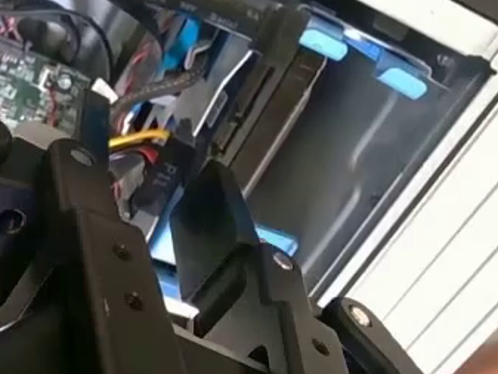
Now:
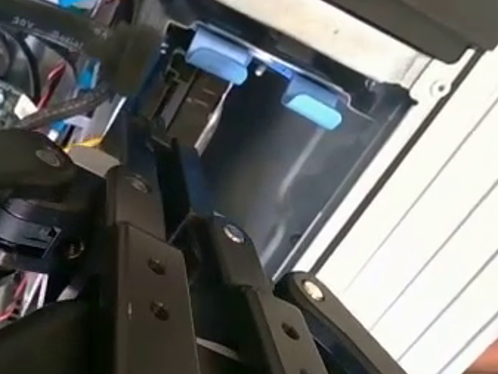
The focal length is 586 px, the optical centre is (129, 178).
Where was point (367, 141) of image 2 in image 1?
[444, 108]
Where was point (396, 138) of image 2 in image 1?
[475, 104]
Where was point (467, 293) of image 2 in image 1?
[495, 261]
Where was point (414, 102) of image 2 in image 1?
[493, 72]
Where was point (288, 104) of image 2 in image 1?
[380, 77]
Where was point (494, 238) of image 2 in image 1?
out of view
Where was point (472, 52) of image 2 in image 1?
out of view
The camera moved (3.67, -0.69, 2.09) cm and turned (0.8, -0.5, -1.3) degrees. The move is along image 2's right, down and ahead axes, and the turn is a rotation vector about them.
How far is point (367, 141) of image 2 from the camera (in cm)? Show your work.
Match in image 1: (444, 108)
Lens distortion: small
With the camera's turn undone = (444, 108) rotated by (-0.8, 0.5, 1.3) degrees = (452, 123)
Shift in x = 452 - 367 = 85 px
Pixels from centre = 452 - 129 = 323 px
Depth = (focal length · move right - pixels from centre · move ahead) / shift = (586 · 3.67 - 323 · 2.09) / 85 = (2150.62 - 675.07) / 85 = 1475.55 / 85 = 17.4 cm
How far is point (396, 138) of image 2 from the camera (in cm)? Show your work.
Match in image 1: (475, 104)
Lens distortion: small
With the camera's turn undone = (475, 104) rotated by (-0.8, 0.5, 1.3) degrees = (483, 120)
Shift in x = 483 - 396 = 87 px
Pixels from centre = 483 - 129 = 354 px
Depth = (focal length · move right - pixels from centre · move ahead) / shift = (586 · 3.67 - 354 · 2.09) / 87 = (2150.62 - 739.86) / 87 = 1410.76 / 87 = 16.2 cm
